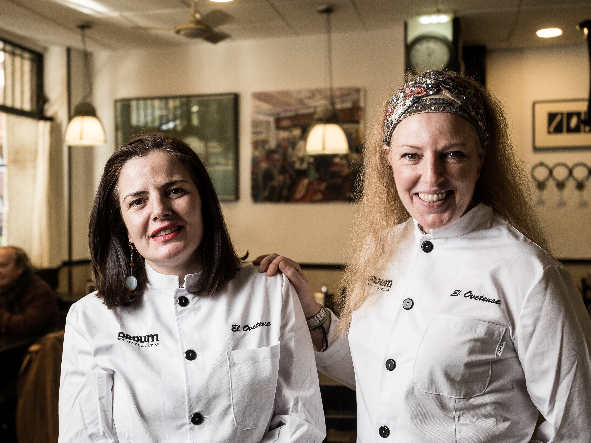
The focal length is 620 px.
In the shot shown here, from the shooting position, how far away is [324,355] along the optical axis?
65.1 inches

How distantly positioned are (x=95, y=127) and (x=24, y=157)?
135 centimetres

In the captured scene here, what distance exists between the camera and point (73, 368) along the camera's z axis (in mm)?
1446

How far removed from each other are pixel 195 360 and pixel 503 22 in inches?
212

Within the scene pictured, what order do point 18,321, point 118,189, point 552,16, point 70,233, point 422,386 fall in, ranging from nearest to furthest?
point 422,386, point 118,189, point 18,321, point 552,16, point 70,233

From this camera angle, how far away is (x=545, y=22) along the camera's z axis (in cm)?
591

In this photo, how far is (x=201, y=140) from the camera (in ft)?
21.9

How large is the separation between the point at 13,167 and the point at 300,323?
5.59 m

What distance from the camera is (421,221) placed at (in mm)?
1336

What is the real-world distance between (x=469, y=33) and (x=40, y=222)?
477 cm

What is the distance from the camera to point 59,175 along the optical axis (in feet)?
22.0

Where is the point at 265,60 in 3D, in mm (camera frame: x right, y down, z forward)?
(-321, -1693, 6549)

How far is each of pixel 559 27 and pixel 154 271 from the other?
5.77 m

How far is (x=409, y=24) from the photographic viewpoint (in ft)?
19.4

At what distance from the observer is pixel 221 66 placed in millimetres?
6664

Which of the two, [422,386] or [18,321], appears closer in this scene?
[422,386]

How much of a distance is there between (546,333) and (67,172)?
6.37 metres

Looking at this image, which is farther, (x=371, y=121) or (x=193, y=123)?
(x=193, y=123)

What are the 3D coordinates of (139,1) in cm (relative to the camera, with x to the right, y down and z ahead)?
(-129, -183, 513)

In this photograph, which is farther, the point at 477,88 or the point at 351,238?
the point at 351,238

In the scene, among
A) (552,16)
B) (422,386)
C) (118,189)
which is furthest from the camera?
(552,16)

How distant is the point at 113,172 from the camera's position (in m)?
1.51

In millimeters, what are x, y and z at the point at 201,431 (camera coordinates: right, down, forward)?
(-210, 471, 1383)
